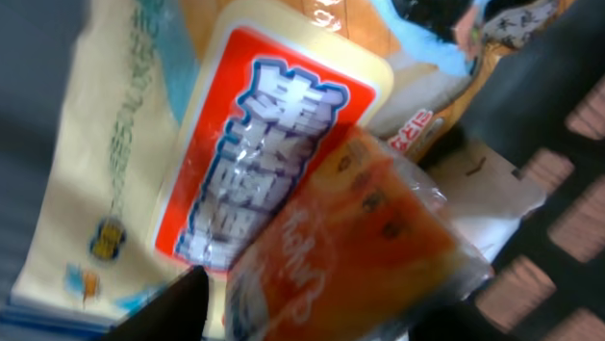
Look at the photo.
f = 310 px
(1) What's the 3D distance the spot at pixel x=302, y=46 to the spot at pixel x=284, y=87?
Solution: 11 mm.
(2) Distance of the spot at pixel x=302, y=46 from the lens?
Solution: 72 mm.
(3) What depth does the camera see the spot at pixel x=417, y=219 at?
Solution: 62 mm.
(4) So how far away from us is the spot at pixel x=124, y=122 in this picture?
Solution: 93 mm.
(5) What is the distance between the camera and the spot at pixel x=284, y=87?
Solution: 77 mm.
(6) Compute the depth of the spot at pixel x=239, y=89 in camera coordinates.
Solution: 76 mm.
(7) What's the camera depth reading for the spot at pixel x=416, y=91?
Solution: 87 mm.
